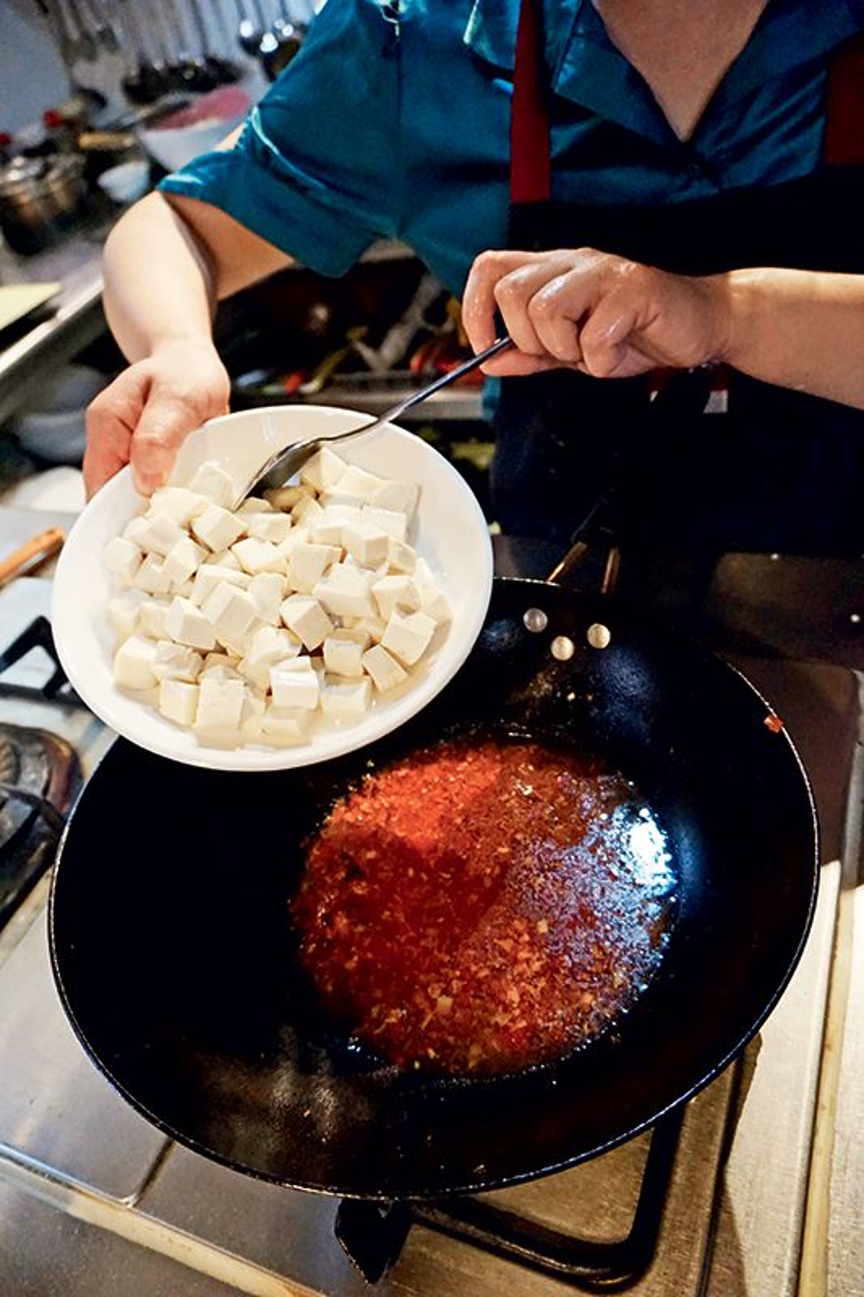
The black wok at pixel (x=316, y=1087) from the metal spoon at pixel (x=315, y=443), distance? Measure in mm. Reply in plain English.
291 mm

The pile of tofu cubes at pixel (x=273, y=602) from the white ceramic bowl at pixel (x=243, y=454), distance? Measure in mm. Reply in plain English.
93 mm

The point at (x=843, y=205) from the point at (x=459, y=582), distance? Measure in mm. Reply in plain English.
261 mm

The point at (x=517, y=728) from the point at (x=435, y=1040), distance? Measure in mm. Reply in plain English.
169 mm

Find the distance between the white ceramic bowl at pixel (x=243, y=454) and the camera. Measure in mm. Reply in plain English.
Depth: 600 mm.

